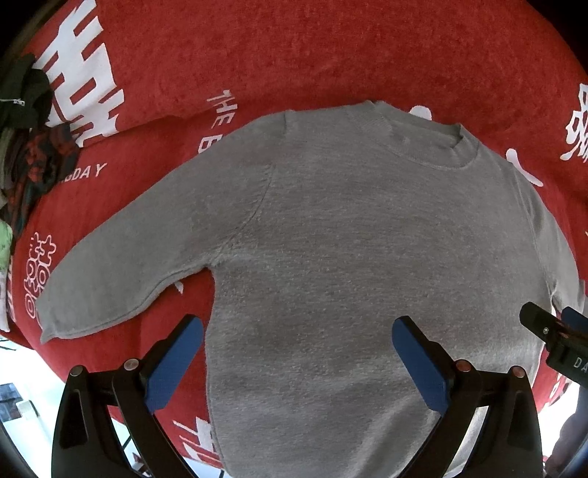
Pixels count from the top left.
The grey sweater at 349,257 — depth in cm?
17.0
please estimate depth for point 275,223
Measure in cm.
17.4
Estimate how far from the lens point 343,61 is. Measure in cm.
16.2
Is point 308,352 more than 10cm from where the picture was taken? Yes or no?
Yes.
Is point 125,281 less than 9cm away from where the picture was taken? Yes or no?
No.
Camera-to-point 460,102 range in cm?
16.9
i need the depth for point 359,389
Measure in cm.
14.5
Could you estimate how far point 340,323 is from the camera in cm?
16.0
